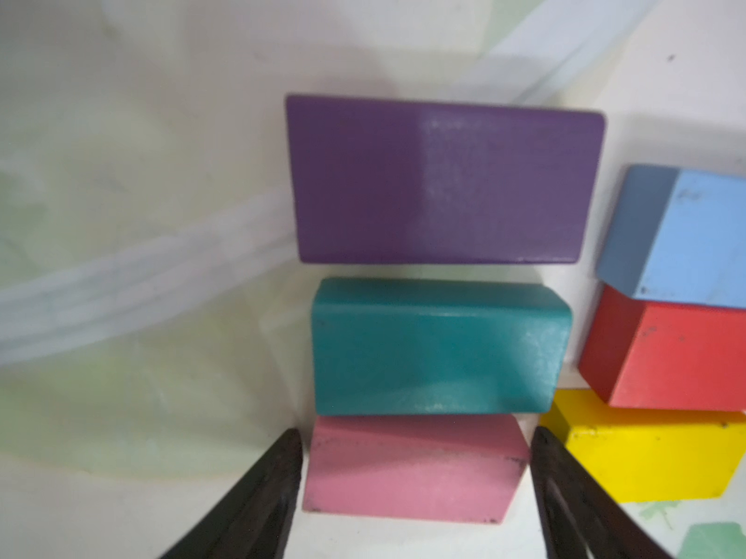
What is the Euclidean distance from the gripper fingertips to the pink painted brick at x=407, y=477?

1.1 centimetres

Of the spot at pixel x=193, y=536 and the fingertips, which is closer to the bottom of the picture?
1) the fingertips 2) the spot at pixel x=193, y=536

2

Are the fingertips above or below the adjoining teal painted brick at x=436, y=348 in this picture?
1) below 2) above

1

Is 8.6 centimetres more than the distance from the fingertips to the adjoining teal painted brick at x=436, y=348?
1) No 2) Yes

2

